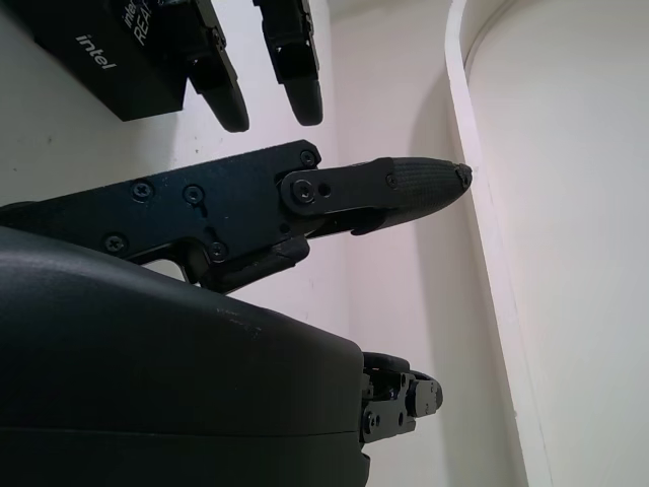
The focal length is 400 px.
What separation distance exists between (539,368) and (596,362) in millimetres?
93

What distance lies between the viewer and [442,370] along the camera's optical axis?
2.803 feet

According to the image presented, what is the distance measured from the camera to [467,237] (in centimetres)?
93.3

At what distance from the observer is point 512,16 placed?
1.034m

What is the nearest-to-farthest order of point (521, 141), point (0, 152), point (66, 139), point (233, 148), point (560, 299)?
point (0, 152) < point (66, 139) < point (233, 148) < point (560, 299) < point (521, 141)

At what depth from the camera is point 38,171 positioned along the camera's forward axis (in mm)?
182

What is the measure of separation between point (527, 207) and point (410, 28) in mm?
685

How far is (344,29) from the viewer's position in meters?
1.282

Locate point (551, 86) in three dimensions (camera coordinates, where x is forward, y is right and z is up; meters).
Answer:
(0.925, 0.511, 0.369)

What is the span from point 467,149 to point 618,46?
1.591ft

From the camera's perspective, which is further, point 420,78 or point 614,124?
point 420,78

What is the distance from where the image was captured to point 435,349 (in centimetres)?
87.7

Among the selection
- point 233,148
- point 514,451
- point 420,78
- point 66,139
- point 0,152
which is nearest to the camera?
point 0,152

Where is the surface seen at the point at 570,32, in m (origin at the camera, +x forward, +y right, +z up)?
(0.955, 0.575, 0.511)

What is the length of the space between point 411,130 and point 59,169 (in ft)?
3.251

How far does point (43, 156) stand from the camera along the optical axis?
0.607ft

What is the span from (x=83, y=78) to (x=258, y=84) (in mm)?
258

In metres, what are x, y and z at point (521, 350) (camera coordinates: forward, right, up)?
(0.613, 0.292, -0.164)

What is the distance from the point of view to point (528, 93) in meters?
0.942

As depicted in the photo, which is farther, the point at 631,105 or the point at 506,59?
the point at 506,59

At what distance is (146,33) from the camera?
195 mm

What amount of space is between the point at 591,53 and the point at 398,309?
746mm
